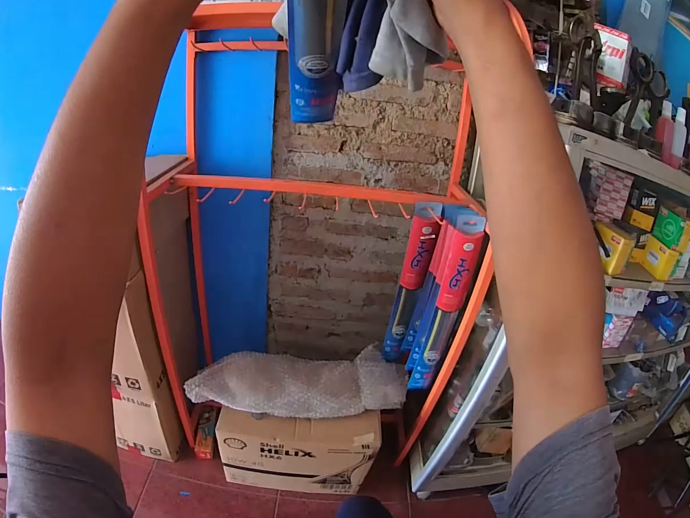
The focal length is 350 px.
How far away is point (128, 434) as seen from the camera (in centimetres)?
84.8

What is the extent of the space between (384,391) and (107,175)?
84.9 cm

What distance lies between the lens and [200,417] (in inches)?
40.70

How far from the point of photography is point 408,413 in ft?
3.806

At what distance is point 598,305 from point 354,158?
74.0cm

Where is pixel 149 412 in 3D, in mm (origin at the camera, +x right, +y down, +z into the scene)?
(-512, 430, 779)

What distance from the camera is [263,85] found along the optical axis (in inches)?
29.09

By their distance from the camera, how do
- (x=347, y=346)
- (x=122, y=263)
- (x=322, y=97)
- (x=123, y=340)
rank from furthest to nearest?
(x=347, y=346) > (x=123, y=340) > (x=322, y=97) > (x=122, y=263)

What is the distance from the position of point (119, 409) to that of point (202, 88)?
2.969 ft

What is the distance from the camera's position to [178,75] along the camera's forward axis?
2.267 ft

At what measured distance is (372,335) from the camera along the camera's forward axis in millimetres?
1143

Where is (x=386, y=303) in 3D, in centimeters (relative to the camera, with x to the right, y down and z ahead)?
(13.1, 13.7, 108.9)

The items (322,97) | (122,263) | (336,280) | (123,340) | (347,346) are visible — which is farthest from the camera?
(347,346)

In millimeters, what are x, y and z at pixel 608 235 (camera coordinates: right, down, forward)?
(564, -39, 587)

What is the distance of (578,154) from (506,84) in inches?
13.80

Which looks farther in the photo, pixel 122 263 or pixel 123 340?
pixel 123 340

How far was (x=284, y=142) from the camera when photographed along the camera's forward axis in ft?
2.746

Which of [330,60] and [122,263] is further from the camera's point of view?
[330,60]

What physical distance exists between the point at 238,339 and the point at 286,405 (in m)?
0.399

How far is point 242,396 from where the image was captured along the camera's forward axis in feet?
2.526

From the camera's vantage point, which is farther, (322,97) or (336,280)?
(336,280)

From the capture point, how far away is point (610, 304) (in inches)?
27.29

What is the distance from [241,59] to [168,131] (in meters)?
0.267
